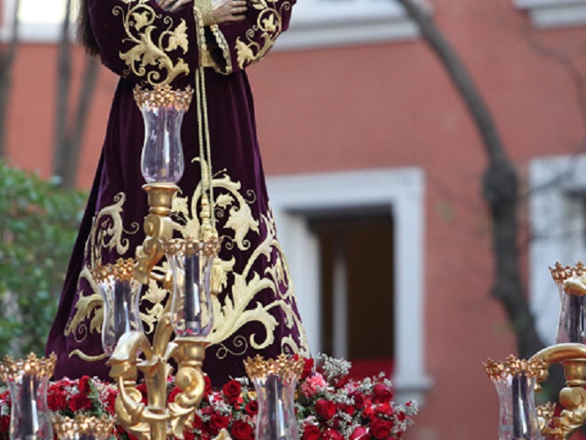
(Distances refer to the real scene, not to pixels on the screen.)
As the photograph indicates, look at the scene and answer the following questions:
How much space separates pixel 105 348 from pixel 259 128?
2179 cm

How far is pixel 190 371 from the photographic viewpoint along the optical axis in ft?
37.3

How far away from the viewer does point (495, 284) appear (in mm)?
29995

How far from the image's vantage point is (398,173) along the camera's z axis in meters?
33.1

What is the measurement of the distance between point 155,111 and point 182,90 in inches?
81.6

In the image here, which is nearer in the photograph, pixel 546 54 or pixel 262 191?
pixel 262 191

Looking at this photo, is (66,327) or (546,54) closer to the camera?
(66,327)

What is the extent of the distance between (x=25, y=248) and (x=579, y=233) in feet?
34.0

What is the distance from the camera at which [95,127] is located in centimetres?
3401

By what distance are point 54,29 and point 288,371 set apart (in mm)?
22963

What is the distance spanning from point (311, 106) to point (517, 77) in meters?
1.69

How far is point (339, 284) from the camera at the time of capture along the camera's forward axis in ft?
112

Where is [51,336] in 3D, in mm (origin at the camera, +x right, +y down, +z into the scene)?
(-785, 379, 15137)

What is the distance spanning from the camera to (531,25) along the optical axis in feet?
107

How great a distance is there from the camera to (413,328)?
108 ft

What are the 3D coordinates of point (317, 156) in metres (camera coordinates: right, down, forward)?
(0.18, -0.45, 33.47)

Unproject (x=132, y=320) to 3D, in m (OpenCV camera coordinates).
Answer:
(-0.40, 0.25, 11.63)

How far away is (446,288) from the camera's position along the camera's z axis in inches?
1293

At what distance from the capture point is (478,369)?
106 ft

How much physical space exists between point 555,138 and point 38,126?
161 inches

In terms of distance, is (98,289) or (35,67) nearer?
(98,289)
